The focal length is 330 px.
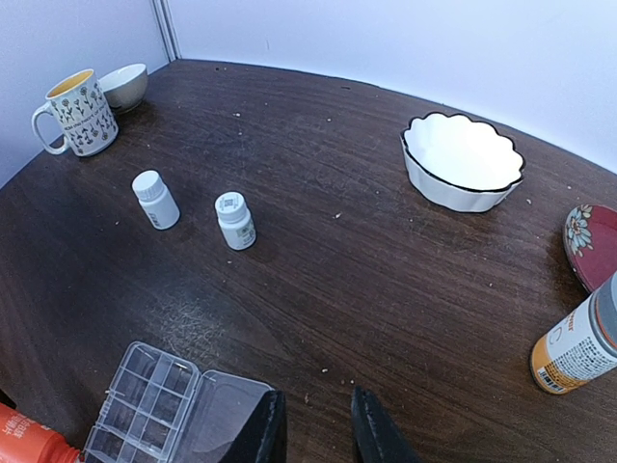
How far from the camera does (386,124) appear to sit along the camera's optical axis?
424 mm

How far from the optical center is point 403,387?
21.2 centimetres

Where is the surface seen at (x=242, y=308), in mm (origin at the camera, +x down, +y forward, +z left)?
(65, 261, 59)

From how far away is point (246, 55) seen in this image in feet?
2.042

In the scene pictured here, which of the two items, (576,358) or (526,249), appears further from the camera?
(526,249)

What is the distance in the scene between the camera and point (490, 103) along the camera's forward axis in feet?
1.450

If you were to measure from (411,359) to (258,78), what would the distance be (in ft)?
1.717

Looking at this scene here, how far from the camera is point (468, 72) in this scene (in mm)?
428

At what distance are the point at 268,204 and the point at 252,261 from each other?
71 millimetres

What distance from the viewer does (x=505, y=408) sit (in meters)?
0.190

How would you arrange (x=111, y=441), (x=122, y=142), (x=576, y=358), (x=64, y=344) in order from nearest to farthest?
(x=576, y=358)
(x=111, y=441)
(x=64, y=344)
(x=122, y=142)

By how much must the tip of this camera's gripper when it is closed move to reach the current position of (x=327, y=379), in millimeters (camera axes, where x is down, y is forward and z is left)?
(54, 128, -8)

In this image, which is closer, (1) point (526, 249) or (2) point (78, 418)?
(2) point (78, 418)

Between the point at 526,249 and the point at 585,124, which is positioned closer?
the point at 526,249

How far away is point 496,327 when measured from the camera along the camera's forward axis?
23.4cm

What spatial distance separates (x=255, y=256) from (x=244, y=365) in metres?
0.102

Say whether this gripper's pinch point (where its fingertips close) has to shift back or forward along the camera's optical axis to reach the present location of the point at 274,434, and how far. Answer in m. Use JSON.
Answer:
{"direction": "back", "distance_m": 0.021}

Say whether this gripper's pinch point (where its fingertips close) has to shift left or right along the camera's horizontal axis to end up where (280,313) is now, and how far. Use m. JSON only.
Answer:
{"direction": "left", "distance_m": 0.028}

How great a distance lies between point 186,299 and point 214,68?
53.1cm

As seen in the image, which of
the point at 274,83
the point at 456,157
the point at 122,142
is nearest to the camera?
the point at 456,157

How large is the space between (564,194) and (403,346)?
297 mm

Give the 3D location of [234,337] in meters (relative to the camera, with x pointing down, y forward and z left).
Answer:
(0.085, 0.244, 0.062)

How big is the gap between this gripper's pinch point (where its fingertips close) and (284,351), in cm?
15.0

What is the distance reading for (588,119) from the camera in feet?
1.167

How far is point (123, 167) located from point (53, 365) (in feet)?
0.924

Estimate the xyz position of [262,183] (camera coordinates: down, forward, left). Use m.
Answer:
(-0.050, 0.357, 0.056)

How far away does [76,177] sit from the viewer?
1.315 ft
